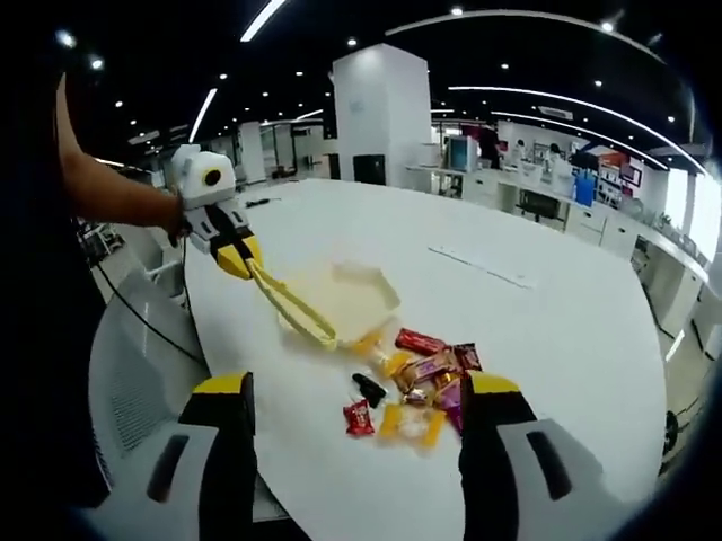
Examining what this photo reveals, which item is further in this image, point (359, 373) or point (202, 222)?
point (359, 373)

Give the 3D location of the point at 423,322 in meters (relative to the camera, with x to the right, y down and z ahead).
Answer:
(0.111, 0.086, 0.384)

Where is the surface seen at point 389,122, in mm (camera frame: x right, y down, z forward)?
(410, -1895, 2583)

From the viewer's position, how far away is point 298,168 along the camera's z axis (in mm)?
5703

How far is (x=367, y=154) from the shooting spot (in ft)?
9.302

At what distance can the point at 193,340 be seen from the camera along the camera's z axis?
36.7cm

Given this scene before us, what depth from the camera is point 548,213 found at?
239.4cm

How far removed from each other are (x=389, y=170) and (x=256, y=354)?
117.84 inches

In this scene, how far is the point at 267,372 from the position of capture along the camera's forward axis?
0.305 meters

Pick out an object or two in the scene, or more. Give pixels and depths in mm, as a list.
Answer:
- cream hexagonal container [344, 296]: 450 mm
- small red packet [359, 418]: 237 mm
- wrapped snacks [423, 378]: 275 mm

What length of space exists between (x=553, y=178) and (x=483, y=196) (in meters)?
0.814

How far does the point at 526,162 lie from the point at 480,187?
1.927 ft

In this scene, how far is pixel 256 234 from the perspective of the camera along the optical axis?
796mm

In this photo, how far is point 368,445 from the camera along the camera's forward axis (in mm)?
212

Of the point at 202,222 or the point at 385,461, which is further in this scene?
the point at 202,222

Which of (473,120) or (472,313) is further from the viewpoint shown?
(473,120)

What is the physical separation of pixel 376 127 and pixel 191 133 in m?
5.079

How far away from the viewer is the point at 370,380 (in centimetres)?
28.5
